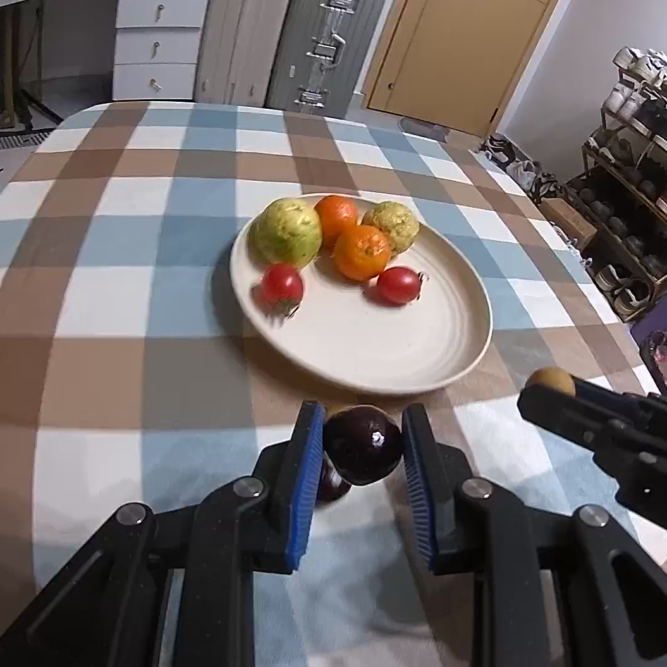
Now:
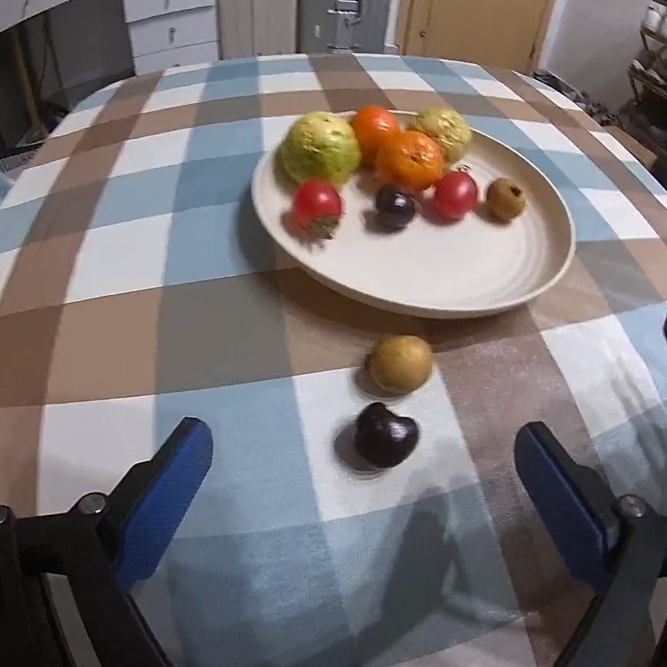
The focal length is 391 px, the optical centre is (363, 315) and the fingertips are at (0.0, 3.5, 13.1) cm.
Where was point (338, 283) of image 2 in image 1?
[294, 356]
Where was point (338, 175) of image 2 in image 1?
[303, 259]
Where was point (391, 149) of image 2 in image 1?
[348, 240]
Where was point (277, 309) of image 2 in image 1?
[243, 370]
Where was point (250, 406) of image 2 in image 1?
[220, 449]
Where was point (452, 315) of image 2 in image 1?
[383, 391]
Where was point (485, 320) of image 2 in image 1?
[409, 396]
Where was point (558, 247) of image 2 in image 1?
[477, 336]
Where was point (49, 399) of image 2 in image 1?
[43, 422]
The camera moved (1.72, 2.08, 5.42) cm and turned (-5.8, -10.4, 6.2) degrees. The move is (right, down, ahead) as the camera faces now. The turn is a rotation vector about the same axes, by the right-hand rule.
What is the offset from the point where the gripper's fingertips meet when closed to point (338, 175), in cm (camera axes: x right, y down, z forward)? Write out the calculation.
Match in image 1: (303, 259)
Lens distortion: too large to triangulate
Depth: about 25.2 cm
Right of the camera: about -1.7 cm
Down from the camera: about -9.5 cm
From the fingertips = (right, down, depth) - fingertips = (-1.7, -9.5, 25.2) - (0.0, 3.5, 13.1) = (-1.7, -13.0, 12.1) cm
Would the fingertips close on that exact spot? no
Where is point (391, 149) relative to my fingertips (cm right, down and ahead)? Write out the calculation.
Match in image 1: (348, 240)
Lens distortion: too large to triangulate
Depth: about 25.7 cm
Right of the camera: about 1.9 cm
Down from the camera: about -11.7 cm
From the fingertips = (right, down, depth) - fingertips = (1.9, -11.7, 25.7) - (0.0, 3.5, 13.1) = (1.9, -15.2, 12.6) cm
Would the fingertips close on that exact spot? no
